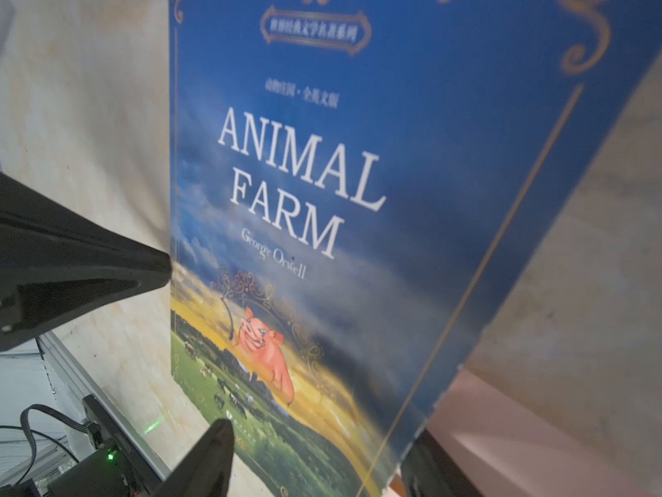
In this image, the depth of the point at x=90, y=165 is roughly 19.1 cm.
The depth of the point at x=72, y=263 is 10.9 cm.
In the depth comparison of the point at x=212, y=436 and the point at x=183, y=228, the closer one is the point at x=212, y=436.
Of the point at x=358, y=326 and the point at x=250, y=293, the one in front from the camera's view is the point at x=358, y=326.
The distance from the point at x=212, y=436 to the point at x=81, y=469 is 34.7 cm.
